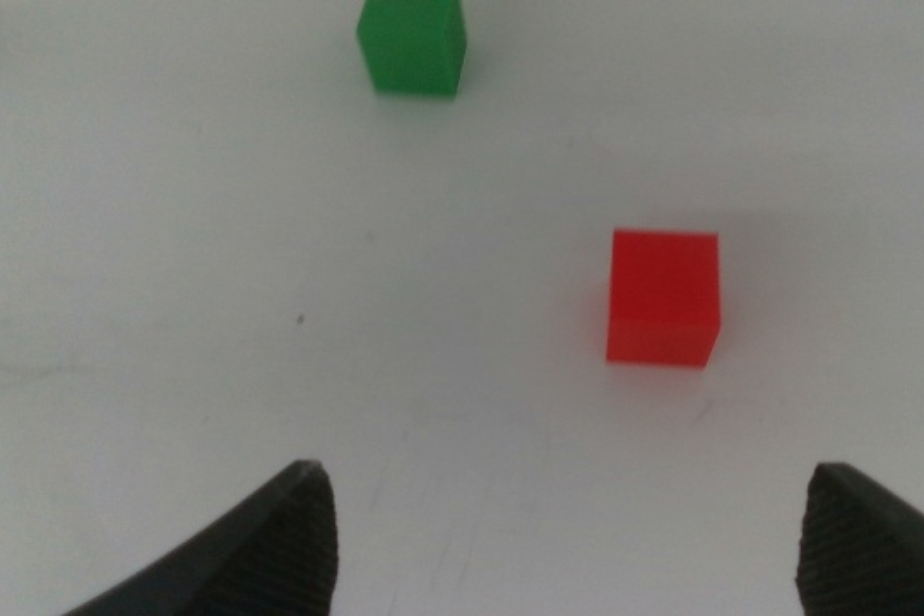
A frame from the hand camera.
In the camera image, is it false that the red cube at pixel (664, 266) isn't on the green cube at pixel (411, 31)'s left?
No
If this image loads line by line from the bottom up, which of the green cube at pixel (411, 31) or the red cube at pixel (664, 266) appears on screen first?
The red cube
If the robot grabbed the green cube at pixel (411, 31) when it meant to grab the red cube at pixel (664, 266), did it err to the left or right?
Left
